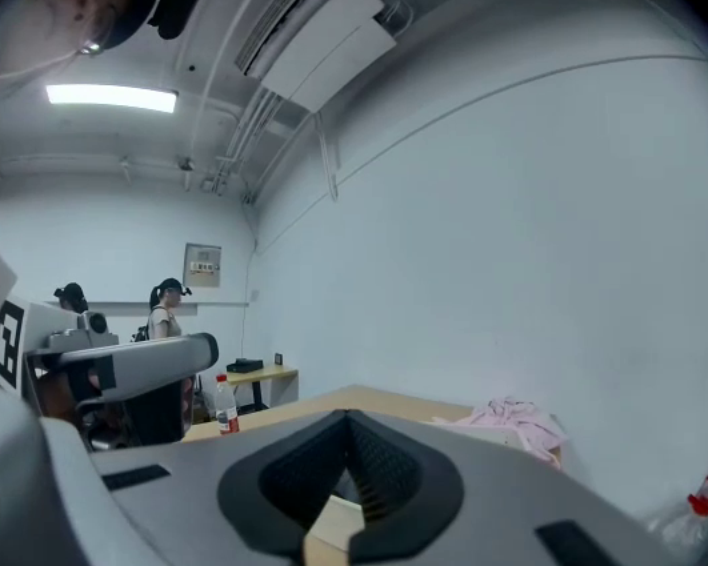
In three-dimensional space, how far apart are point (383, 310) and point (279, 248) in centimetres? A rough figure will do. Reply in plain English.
Roughly 157 centimetres.

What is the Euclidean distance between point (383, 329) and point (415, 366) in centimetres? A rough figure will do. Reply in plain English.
Around 27 centimetres.

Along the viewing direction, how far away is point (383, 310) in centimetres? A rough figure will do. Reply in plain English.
About 111 centimetres.

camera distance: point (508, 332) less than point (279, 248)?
yes

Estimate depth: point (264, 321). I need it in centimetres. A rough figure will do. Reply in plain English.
The camera is 238 centimetres from point (264, 321).

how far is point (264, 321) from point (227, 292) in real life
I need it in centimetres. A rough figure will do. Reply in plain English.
Looks like 74 centimetres.

